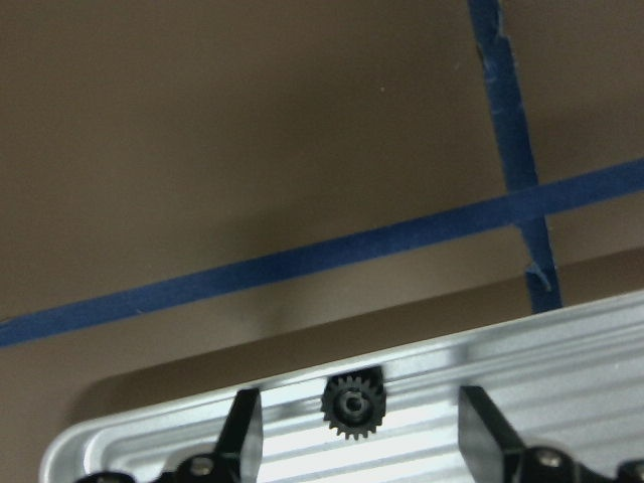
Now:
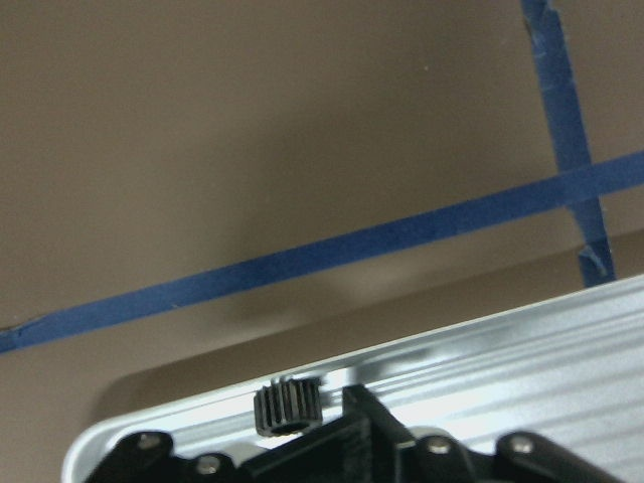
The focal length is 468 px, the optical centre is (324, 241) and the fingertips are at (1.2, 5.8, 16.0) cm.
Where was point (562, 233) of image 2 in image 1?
[511, 250]
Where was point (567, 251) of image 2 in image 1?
[515, 267]
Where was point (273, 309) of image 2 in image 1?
[234, 319]
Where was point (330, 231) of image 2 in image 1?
[289, 244]
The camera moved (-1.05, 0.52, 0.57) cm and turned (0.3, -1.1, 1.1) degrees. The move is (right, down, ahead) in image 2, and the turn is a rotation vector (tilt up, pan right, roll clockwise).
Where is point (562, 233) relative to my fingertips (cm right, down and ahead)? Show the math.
Match in image 1: (511, 250)
Lens distortion: small
With the camera's turn undone = (511, 250) rotated by (-0.3, 1.1, -1.1) degrees = (522, 249)
Disparity in x = 522 - 562 = -40 px
Pixels from centre = 522 - 324 = 198 px
Depth = (focal length · move right - pixels from centre · move ahead) / disparity = (468 · (-1.05) - 198 · 0.57) / (-40) = (-491.4 - 112.86) / (-40) = -604.26 / (-40) = 15.1 cm
Right of the camera = (x - centre x) · depth / focal length = (562 - 324) · 15.1 / 468 = 7.7 cm
Down from the camera = (y - centre y) · depth / focal length = (233 - 241) · 15.1 / 468 = -0.3 cm
From the fingertips = (right, down, depth) - fingertips = (7.7, -0.3, 15.1) - (1.2, 5.8, 16.0) = (6.5, -6.1, -0.9) cm
Between the fingers? no
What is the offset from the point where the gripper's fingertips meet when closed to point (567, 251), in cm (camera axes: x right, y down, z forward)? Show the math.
Match in image 1: (515, 267)
Lens distortion: small
With the camera's turn undone = (515, 267) rotated by (-0.3, 1.1, -1.1) degrees = (526, 266)
Disparity in x = 526 - 567 = -41 px
Pixels from centre = 526 - 324 = 202 px
Depth = (focal length · move right - pixels from centre · move ahead) / disparity = (468 · (-1.05) - 202 · 0.57) / (-41) = (-491.4 - 115.14) / (-41) = -606.54 / (-41) = 14.8 cm
Right of the camera = (x - centre x) · depth / focal length = (567 - 324) · 14.8 / 468 = 7.7 cm
Down from the camera = (y - centre y) · depth / focal length = (251 - 241) · 14.8 / 468 = 0.3 cm
From the fingertips = (right, down, depth) - fingertips = (7.7, 0.3, 14.8) - (1.2, 5.8, 16.0) = (6.5, -5.5, -1.2) cm
Between the fingers? no
